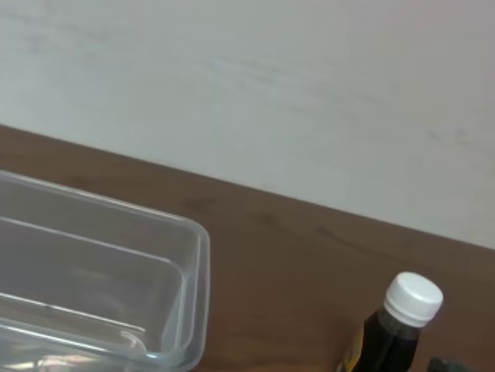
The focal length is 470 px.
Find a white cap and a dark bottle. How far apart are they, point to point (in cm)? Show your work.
White cap: at (415, 294), depth: about 27.8 cm
Dark bottle: at (373, 366), depth: about 29.6 cm
Offset in the image plane: about 5.2 cm
Depth offset = 29.6 - 27.8 = 1.8 cm
Total distance = sqrt(offset in the image plane^2 + depth offset^2) = sqrt(5.2^2 + 1.8^2) = 5.5 cm
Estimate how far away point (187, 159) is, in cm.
60.8
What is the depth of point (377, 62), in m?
0.54
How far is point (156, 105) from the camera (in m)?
0.58
